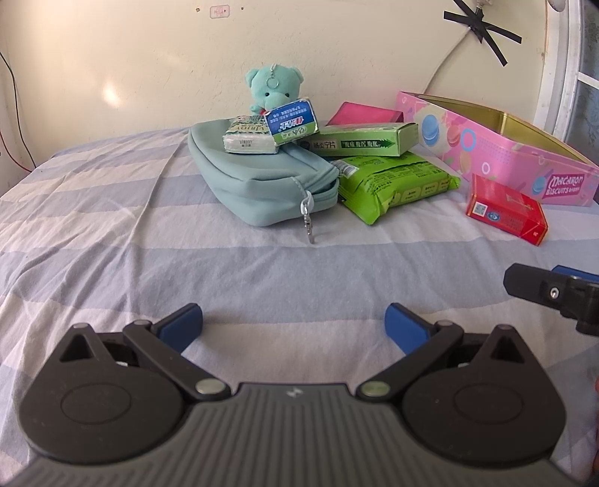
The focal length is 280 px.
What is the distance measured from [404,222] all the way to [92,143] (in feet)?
1.924

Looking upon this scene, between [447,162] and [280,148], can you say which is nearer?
[280,148]

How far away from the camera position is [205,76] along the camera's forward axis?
16.44 inches

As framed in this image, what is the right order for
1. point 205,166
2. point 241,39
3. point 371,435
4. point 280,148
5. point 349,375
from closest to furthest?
point 371,435
point 349,375
point 205,166
point 280,148
point 241,39

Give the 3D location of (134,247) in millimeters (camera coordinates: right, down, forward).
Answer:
(-120, 5, 188)

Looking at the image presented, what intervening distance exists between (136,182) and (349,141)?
240mm

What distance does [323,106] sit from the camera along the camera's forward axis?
47.1cm

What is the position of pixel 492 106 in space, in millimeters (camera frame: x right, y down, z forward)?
(456, -308, 462)

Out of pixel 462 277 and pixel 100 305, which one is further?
pixel 462 277

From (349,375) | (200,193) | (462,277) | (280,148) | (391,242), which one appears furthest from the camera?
(280,148)

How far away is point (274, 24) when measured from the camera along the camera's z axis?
36.8 cm

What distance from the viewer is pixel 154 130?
1.510ft

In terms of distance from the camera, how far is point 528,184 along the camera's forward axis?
23.1cm

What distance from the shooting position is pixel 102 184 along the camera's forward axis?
0.929 ft

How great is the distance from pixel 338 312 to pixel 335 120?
0.314 meters

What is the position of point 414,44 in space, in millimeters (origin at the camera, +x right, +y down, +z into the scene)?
(228, -368, 389)

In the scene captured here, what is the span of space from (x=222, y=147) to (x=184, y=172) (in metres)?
0.055

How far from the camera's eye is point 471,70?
41.3 centimetres

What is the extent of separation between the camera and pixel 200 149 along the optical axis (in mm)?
262

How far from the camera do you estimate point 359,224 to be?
213 mm

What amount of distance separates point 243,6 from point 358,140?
1.105 feet

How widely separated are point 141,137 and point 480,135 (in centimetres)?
52.0

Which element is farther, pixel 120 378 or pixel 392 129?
pixel 392 129
